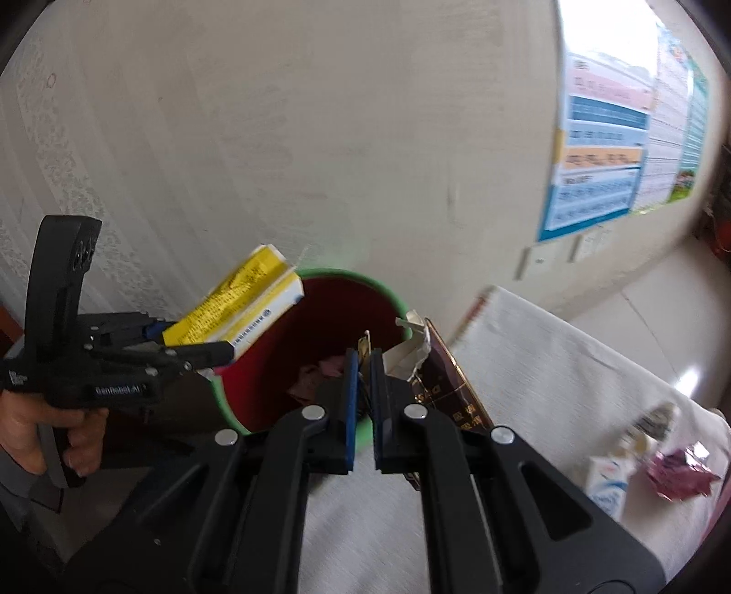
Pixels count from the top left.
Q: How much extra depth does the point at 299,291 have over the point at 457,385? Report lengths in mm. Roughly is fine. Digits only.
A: 74
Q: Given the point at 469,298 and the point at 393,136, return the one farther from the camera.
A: point at 469,298
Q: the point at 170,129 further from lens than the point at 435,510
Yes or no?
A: yes
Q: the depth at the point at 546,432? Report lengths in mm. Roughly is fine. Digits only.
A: 206
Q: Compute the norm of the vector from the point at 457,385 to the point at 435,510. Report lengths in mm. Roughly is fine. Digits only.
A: 95
